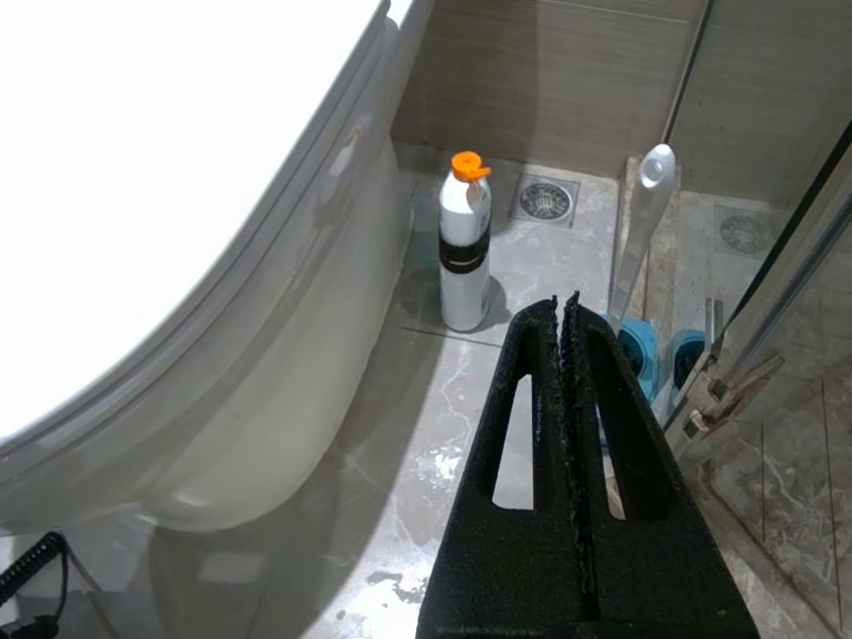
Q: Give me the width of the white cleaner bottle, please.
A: about 5.2 centimeters
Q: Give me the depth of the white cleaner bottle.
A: about 65.4 centimeters
